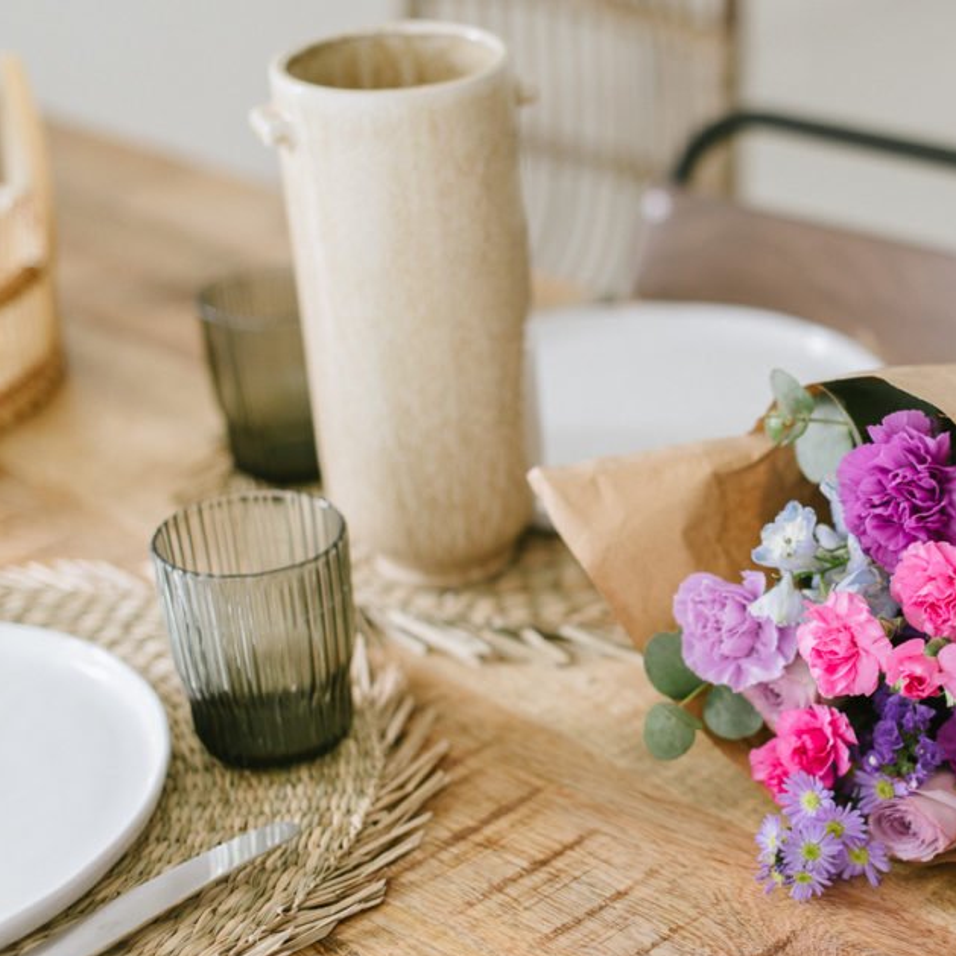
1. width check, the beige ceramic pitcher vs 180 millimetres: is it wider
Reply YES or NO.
NO
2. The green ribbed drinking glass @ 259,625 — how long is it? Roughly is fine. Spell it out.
One hundred eighteen millimetres
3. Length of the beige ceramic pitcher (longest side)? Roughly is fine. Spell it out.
Two hundred sixty-five millimetres
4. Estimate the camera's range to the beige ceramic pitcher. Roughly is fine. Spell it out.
One thousand one hundred forty-two millimetres
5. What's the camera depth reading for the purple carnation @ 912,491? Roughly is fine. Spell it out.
Nine hundred eighty millimetres
